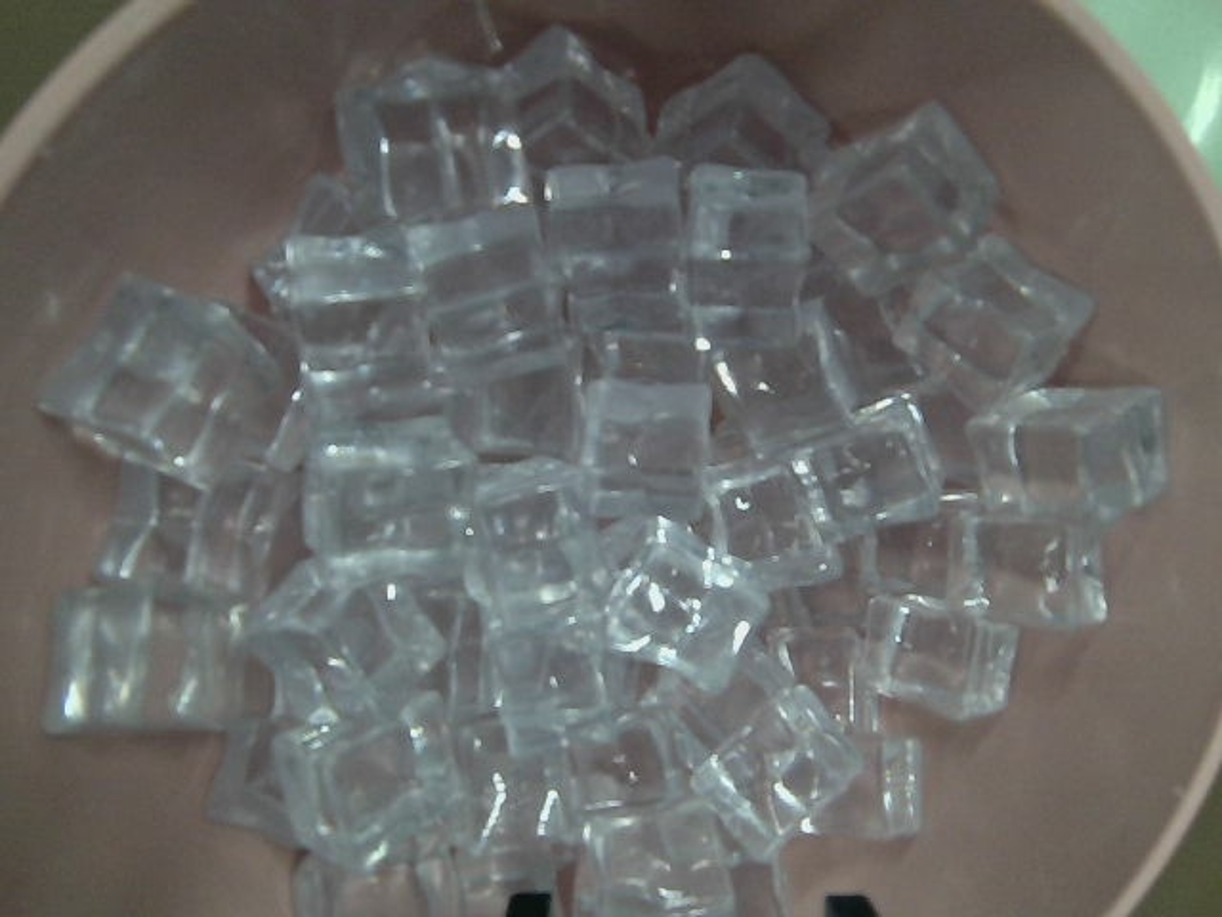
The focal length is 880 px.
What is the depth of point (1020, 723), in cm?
17.8
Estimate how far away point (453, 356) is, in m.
0.149
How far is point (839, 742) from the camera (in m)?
0.170
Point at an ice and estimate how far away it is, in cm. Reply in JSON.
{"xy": [1072, 453], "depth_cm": 15.4}
